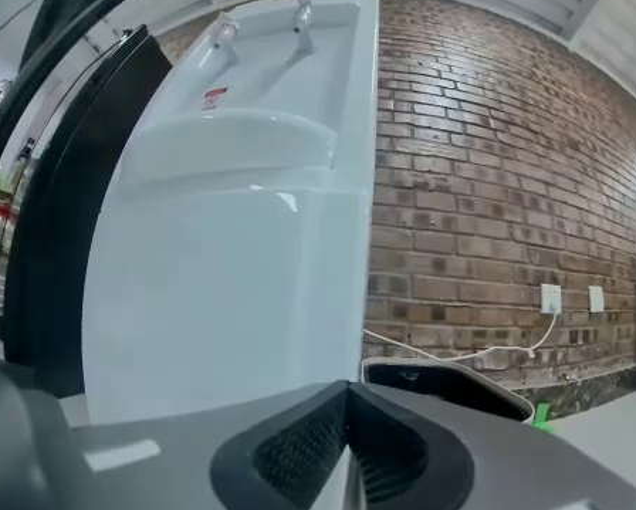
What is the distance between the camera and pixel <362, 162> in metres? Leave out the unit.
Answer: 0.15
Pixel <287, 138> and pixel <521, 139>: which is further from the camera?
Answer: pixel <521, 139>
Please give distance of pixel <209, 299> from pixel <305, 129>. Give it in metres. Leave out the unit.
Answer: 0.14
